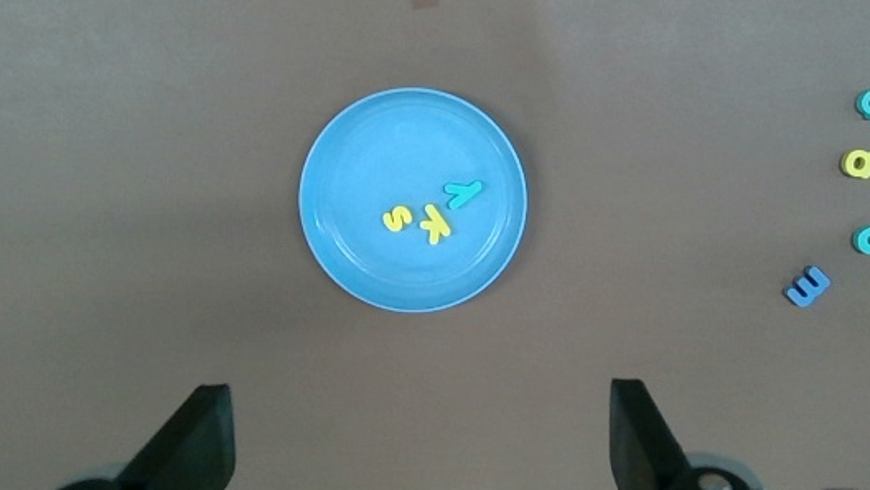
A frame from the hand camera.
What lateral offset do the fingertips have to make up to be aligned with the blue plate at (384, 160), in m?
0.062 meters left
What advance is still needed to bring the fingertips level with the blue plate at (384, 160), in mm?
409 millimeters
